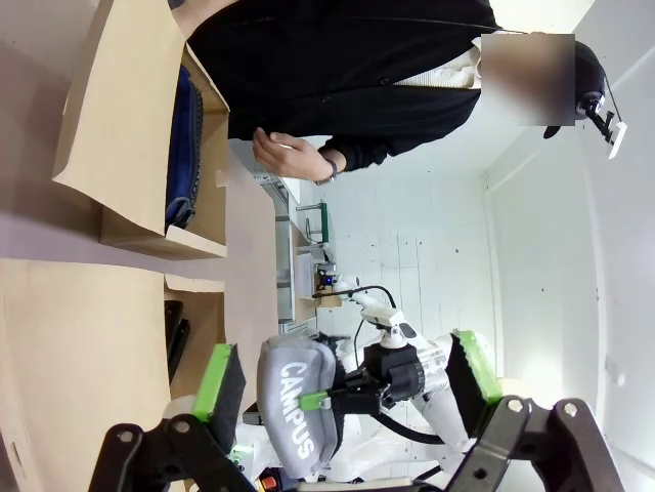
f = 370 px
From the pouch located at (295, 411) to the spot at (635, 154) it is 79.1 in.
The vector from the spot at (78, 226) to the spot at (386, 316) has a length of 16.5 in.
In this image, the depth of the pouch located at (295, 411) is roughly 18.0 in.
